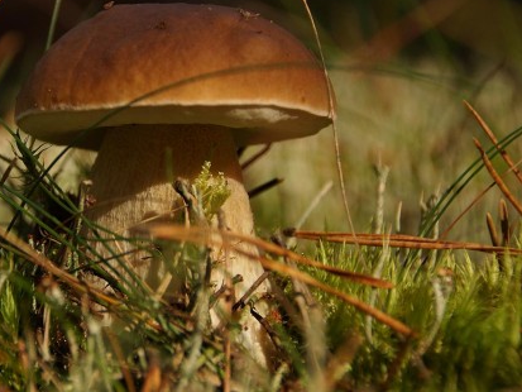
Q: From this vantage point, how far off is the brown pine needle at (258, 242)? Reply in plain English.
A: 0.277m or so.
Q: Estimate how far the white mushroom stem at (157, 201) lies from the brown pine needle at (258, 242) in the physical scene. Reply in plain English.
A: Just about 0.060m.
Q: At what distance from the camera does the white mushroom stem at (157, 201) appear? Reply in plain English.
A: I'd estimate 0.332m.
